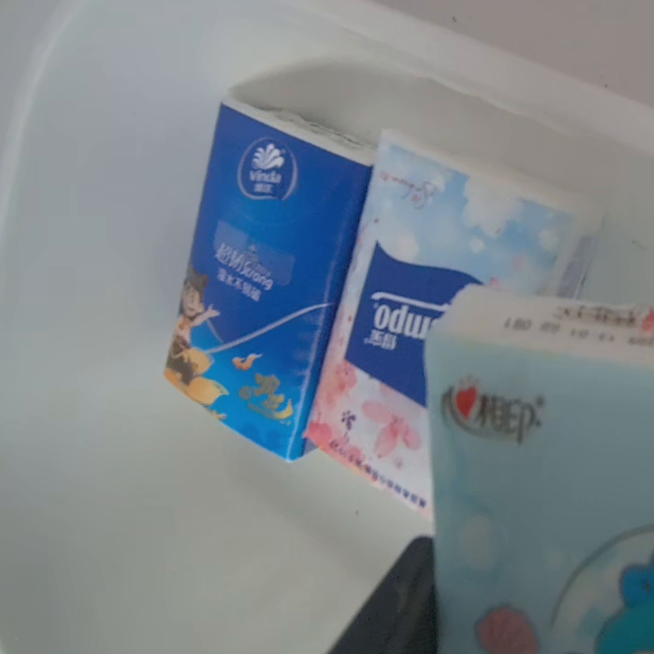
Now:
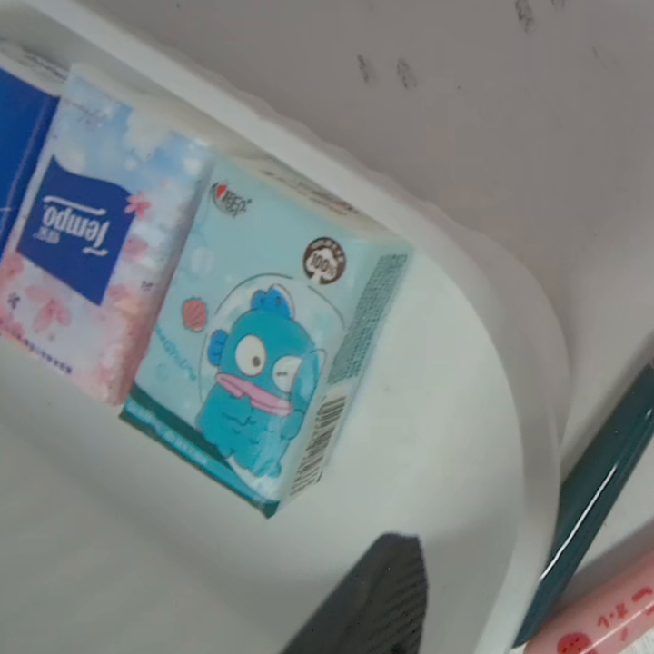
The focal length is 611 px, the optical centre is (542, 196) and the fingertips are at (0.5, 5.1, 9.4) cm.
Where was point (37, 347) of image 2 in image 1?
[382, 475]
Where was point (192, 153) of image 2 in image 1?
[550, 222]
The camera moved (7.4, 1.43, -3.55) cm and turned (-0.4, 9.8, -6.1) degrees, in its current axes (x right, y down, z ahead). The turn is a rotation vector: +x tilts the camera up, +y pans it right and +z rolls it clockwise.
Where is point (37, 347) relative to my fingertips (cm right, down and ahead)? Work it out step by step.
In image 1: (382, 475)
Lens distortion: small
Without the rotation = (382, 475) rotated by (0.4, -9.8, 6.1) degrees = (233, 463)
Disparity in x = 233 − 37 = 196 px
Pixels from centre = 233 − 542 = -309 px
Depth = (focal length × move right − pixels from centre × move ahead) / disparity = (611 × 7.4 − (-309) × (-3.55)) / 196 = (4521.4 − 1096.95) / 196 = 3424.45 / 196 = 17.5 cm
Right of the camera ≈ -14.6 cm
Down from the camera ≈ 4.0 cm
Offset = (right, down, depth) − fingertips = (-14.6, 4.0, 17.5) − (0.5, 5.1, 9.4) = (-15.1, -1.1, 8.1) cm
Between the fingers? no
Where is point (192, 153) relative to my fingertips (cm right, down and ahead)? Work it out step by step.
In image 1: (550, 222)
Lens distortion: small
Without the rotation = (550, 222) rotated by (0.4, -9.8, 6.1) degrees = (442, 213)
Disparity in x = 442 − 192 = 250 px
Pixels from centre = 442 − 542 = -100 px
Depth = (focal length × move right − pixels from centre × move ahead) / disparity = (611 × 7.4 − (-100) × (-3.55)) / 250 = (4521.4 − 355) / 250 = 4166.4 / 250 = 16.7 cm
Right of the camera = (x − centre x) × depth / focal length = (192 − 542) × 16.7 / 611 = -9.6 cm
Down from the camera = (y − centre y) × depth / focal length = (153 − 196) × 16.7 / 611 = -1.2 cm
Offset = (right, down, depth) − fingertips = (-9.6, -1.2, 16.7) − (0.5, 5.1, 9.4) = (-10.1, -6.3, 7.3) cm
Between the fingers? no
